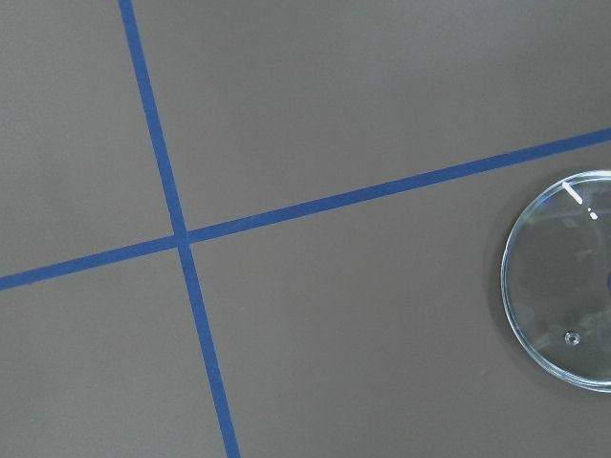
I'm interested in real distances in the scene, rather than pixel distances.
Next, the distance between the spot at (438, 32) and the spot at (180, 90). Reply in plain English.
213 mm or so.
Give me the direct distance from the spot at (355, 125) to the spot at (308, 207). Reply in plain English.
Approximately 75 mm.
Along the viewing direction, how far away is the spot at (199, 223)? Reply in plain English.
Close to 351 mm.
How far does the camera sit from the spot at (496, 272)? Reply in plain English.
353 mm or so.
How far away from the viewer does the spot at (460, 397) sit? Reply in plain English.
Roughly 350 mm.
